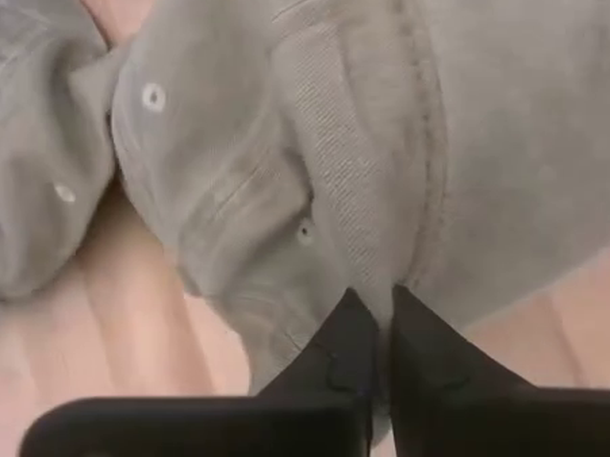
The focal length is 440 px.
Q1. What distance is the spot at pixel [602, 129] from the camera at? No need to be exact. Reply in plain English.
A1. From the viewpoint of this photo, the spot at pixel [602, 129] is 128 millimetres away.

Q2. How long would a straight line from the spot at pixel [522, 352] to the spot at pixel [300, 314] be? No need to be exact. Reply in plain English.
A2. The distance from the spot at pixel [522, 352] to the spot at pixel [300, 314] is 81 millimetres.

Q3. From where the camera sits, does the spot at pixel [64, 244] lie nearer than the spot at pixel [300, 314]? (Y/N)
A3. N

